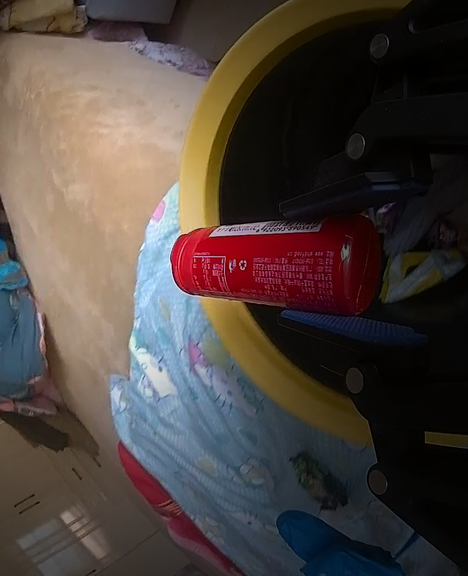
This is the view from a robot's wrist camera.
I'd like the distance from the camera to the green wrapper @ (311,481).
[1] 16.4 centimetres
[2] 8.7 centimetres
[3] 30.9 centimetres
[3]
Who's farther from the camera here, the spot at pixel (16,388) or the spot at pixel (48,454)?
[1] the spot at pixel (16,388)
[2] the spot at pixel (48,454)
[2]
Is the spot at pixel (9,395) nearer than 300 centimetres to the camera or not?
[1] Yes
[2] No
[1]
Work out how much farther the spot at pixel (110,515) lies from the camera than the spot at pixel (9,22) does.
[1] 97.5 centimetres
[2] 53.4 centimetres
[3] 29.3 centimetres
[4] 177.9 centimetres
[4]
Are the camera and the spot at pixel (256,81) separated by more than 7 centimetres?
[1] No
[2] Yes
[2]
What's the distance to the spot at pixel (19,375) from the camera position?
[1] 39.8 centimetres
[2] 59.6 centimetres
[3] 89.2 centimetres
[3]
